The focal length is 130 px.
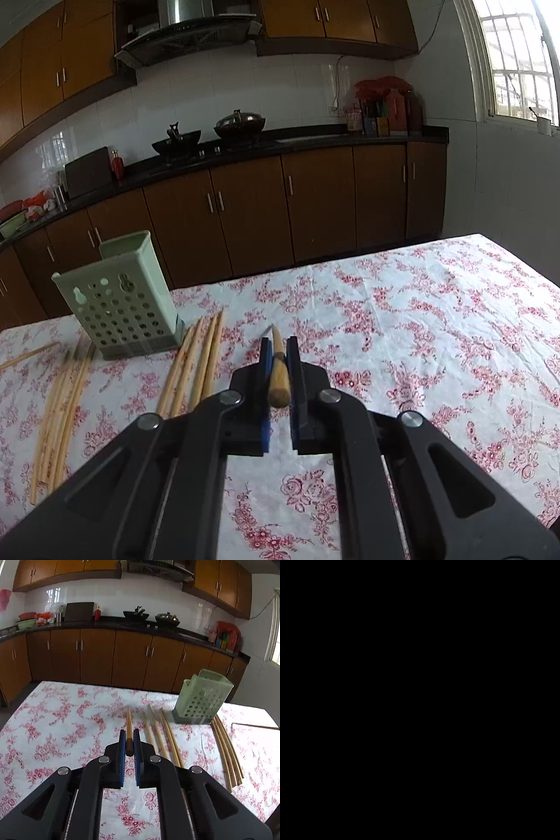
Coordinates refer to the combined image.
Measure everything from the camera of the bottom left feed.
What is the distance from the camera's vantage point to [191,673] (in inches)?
60.11

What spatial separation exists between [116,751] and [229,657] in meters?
1.903

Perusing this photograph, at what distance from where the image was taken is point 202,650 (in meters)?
1.364

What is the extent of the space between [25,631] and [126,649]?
128.1 centimetres

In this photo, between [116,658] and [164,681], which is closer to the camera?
[116,658]

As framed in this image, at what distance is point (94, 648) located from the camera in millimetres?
1263

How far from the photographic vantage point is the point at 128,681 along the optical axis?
5.046 ft

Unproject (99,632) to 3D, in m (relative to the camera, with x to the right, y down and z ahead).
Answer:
(-0.392, -0.681, 1.170)

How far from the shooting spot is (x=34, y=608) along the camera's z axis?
1217 mm

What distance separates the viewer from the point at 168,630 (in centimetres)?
140.7

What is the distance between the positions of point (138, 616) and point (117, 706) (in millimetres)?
1292

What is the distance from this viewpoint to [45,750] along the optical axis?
0.642ft

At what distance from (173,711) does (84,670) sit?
130.5 cm

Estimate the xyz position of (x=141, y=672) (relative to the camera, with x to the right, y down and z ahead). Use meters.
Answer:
(0.025, -0.309, 1.479)

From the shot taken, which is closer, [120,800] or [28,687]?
[120,800]

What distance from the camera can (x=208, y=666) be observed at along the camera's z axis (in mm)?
1480

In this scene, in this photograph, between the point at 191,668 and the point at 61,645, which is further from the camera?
the point at 191,668
